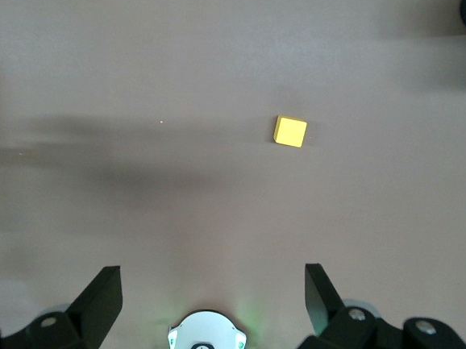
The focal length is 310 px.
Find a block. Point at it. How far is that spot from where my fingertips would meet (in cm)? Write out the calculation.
Where the fingertips would meet: at (213, 270), depth ≈ 16.4 cm
Block: at (290, 129), depth ≈ 58.8 cm
Ahead = object depth − fingertip depth = 58.8 − 16.4 = 42.4 cm
Right of the fingertips ≈ 11.7 cm
Down from the fingertips ≈ -11.1 cm
Total distance = √(ahead² + right² + down²) = √(42.4² + 11.7² + (-11.1)²) = 45.4 cm
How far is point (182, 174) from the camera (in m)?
0.666
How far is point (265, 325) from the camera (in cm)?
75.3
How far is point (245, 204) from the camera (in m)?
0.679
